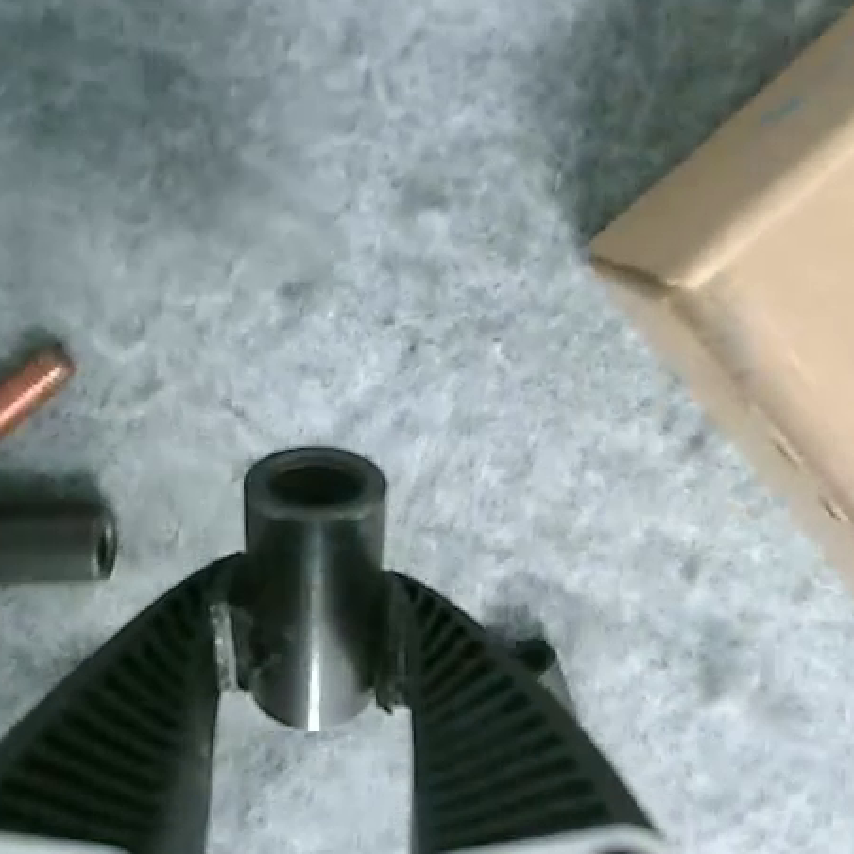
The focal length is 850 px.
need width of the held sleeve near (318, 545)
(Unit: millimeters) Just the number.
23
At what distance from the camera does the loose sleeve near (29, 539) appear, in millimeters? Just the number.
189
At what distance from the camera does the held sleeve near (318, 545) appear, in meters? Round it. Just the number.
0.11
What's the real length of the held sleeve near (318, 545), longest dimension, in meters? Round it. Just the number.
0.04
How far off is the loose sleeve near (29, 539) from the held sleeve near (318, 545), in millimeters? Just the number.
108
